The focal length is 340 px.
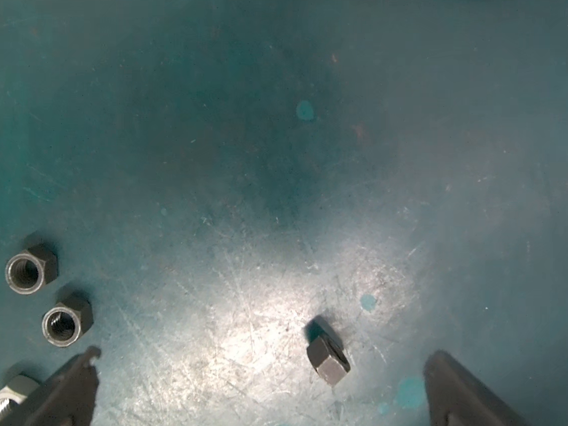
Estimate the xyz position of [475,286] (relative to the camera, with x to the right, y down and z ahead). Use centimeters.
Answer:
(10.2, 3.6, 19.5)

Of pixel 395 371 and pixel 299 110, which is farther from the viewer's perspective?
pixel 395 371

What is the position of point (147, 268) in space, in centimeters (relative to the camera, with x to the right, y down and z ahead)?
(-7.5, 2.8, 18.5)

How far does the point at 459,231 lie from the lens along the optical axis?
0.19 meters

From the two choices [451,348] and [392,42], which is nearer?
[392,42]

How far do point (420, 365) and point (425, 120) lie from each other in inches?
4.91

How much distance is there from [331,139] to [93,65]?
0.13 meters

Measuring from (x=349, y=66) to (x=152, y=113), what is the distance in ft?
0.35

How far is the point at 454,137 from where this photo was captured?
18.3 cm

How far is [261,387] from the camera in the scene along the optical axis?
0.20 m

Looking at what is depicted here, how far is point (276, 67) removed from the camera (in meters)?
0.17

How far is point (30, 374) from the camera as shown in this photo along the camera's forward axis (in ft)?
0.62

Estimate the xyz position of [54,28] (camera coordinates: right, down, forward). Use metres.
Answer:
(-0.122, -0.092, 0.163)

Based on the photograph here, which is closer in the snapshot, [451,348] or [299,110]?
[299,110]

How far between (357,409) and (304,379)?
33mm

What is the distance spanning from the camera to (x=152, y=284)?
186mm

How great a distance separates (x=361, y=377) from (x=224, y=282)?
90 mm

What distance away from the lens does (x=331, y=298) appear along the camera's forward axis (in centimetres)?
19.2

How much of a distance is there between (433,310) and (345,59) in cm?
13.5

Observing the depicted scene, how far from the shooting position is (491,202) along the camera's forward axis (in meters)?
0.19

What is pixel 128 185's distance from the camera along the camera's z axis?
178 mm
